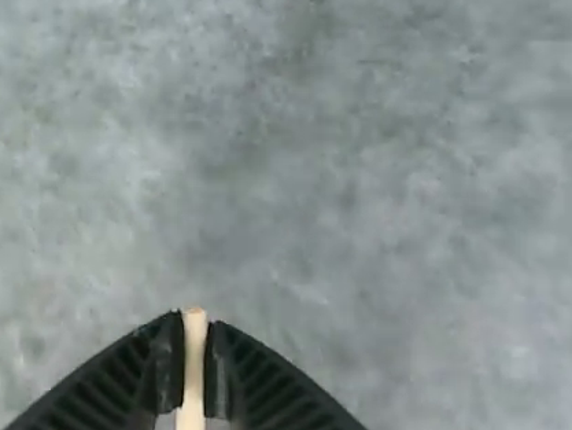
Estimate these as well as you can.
For the point at (65, 415) versus the point at (364, 315), the deeper object is the point at (364, 315).
The straight-line distance between the point at (188, 300) and the point at (364, 315) is 4.4 cm.
The distance from the camera to the point at (539, 138) comes out to 15.1 cm.
The point at (498, 121) sits 14.9 cm from the camera.
